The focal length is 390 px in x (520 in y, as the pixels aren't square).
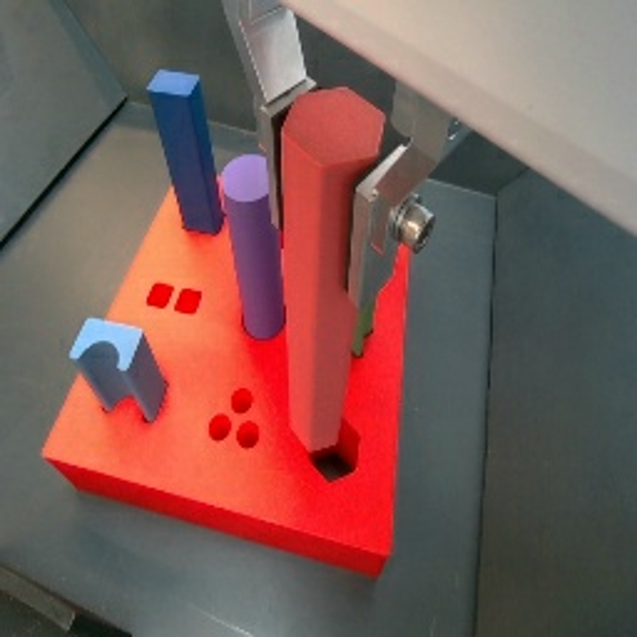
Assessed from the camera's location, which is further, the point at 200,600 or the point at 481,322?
the point at 481,322

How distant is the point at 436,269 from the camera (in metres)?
0.39

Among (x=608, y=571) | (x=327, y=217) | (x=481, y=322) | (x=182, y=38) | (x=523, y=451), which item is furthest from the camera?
(x=182, y=38)

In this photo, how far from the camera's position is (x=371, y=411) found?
266 millimetres

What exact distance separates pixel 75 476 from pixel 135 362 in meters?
0.09

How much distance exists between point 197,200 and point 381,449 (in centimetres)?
20.7

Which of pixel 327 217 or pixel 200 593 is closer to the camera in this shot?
pixel 327 217

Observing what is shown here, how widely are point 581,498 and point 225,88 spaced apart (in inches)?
18.58

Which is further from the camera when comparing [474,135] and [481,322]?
[474,135]

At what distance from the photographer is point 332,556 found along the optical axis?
0.25 meters

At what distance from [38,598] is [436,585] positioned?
0.24 metres

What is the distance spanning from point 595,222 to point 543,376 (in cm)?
11.2

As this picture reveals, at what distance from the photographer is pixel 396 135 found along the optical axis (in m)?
0.44

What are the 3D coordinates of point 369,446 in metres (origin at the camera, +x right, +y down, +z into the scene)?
(0.038, 0.063, 0.254)

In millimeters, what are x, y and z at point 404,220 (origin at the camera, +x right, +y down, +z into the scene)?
(28, -22, 116)

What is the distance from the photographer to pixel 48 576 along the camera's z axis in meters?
0.26

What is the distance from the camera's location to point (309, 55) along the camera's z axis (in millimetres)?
435

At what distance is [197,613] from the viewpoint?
0.25m

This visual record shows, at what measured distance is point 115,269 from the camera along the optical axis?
0.39 m

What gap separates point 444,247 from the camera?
405 millimetres

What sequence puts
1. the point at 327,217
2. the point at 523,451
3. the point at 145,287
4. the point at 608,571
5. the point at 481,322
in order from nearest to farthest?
the point at 327,217, the point at 608,571, the point at 523,451, the point at 145,287, the point at 481,322

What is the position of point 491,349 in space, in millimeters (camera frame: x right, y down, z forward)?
(159, 21, 342)

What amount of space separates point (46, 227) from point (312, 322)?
1.294 ft
